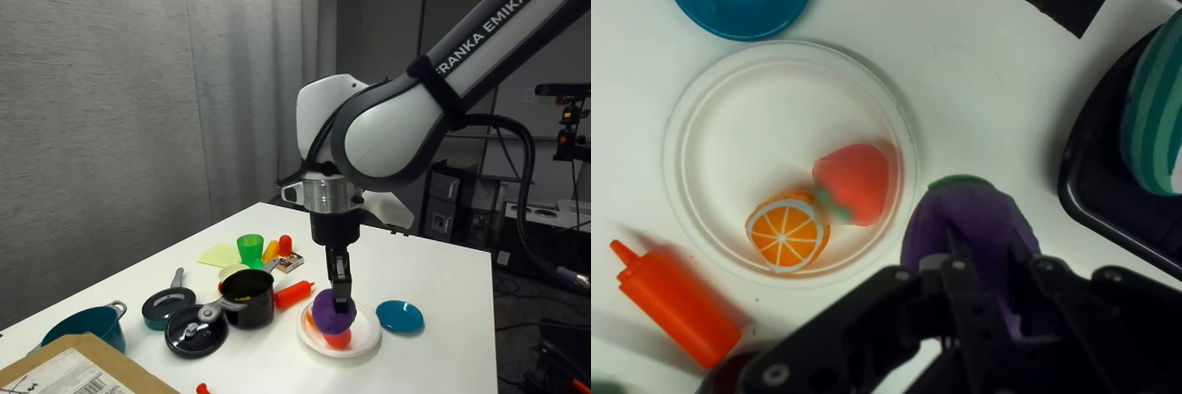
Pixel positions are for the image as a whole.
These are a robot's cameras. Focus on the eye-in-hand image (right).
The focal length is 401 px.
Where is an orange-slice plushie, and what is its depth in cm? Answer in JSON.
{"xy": [783, 235], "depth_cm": 26.2}
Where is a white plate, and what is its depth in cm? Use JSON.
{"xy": [737, 104], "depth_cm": 28.6}
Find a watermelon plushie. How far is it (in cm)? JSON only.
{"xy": [1164, 120], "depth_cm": 24.5}
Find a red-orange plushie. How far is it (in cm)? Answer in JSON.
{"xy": [860, 180], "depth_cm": 26.2}
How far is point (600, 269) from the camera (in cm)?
31.1
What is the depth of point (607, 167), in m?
0.29
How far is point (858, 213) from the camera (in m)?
0.27
